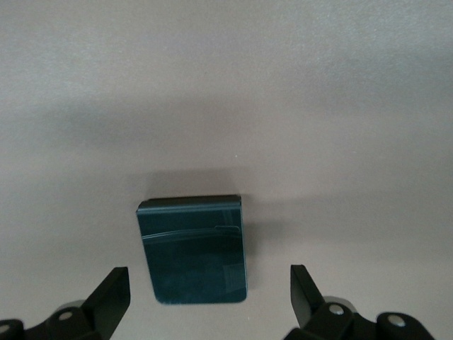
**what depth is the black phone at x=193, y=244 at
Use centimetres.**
approx. 18.5 cm

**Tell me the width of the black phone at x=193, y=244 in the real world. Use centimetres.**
approx. 6.8 cm

